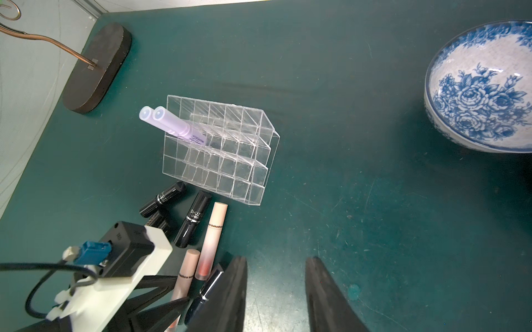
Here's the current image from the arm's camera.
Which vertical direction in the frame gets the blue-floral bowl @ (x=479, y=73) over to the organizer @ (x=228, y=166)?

down

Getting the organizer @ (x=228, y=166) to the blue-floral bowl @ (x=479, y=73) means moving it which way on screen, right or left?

right

